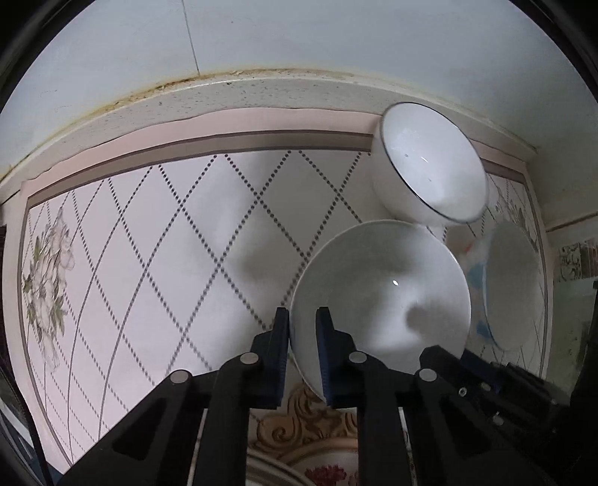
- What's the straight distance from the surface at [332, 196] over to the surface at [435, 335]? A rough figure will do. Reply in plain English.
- The Euclidean distance from the surface at [332, 196] to the surface at [435, 335] measures 5 inches.
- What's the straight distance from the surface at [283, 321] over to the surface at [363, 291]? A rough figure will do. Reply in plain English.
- The Euclidean distance from the surface at [283, 321] to the surface at [363, 291] measures 3 inches.
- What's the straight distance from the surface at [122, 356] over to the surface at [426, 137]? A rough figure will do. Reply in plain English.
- The Euclidean distance from the surface at [122, 356] to the surface at [426, 137] measures 14 inches.
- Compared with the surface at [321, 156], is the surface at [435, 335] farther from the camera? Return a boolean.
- False
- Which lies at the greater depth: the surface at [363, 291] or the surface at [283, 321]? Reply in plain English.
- Between the surface at [363, 291] and the surface at [283, 321], the greater distance from the camera belongs to the surface at [363, 291].
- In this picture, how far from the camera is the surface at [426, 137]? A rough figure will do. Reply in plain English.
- The estimated depth of the surface at [426, 137] from the camera is 7 inches.
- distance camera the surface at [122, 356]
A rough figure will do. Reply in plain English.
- The depth of the surface at [122, 356] is 6 inches.
